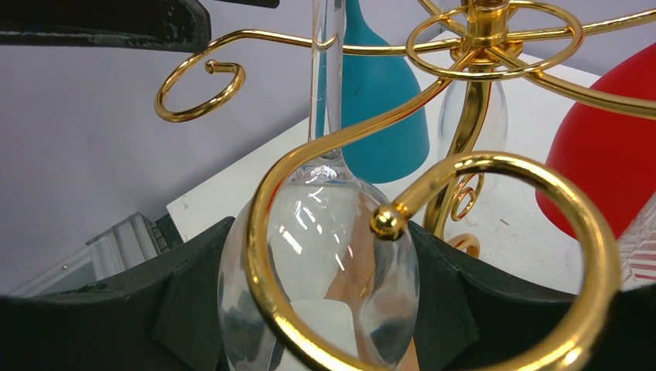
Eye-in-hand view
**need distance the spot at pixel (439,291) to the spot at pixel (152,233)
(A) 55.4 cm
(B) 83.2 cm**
A

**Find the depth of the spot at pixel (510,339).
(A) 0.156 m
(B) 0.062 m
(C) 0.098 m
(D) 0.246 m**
B

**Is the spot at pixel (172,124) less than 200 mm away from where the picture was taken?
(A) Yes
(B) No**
B

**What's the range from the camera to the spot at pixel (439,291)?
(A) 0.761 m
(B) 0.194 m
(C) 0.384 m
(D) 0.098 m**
D

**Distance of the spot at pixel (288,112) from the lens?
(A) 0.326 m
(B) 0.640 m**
B

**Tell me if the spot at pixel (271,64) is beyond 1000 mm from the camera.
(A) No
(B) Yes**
A

